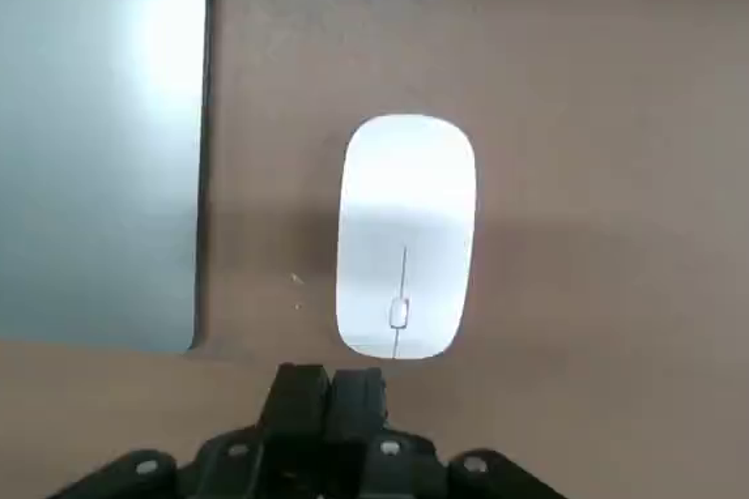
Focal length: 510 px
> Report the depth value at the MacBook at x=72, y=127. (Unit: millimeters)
Depth: 219 millimeters.
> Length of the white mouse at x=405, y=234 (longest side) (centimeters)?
Estimated 11.1 centimeters.
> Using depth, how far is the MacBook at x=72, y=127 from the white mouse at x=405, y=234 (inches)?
Roughly 6.0 inches in a straight line.
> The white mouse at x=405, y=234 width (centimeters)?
5.9 centimeters or so.
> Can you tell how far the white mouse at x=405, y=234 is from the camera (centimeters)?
22.1 centimeters, roughly.
